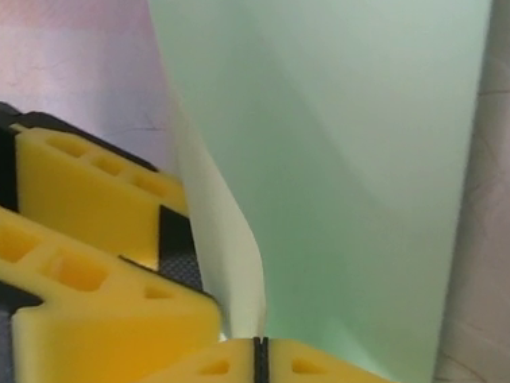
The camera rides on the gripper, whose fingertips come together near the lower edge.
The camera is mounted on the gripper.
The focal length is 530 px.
gripper pushed 1.8cm where it points... still short of the paper located at 321,27?
=> Yep
sideways offset the paper located at 321,27 vs gripper
(Unit: centimetres) Count left as positive.
=> -1.2
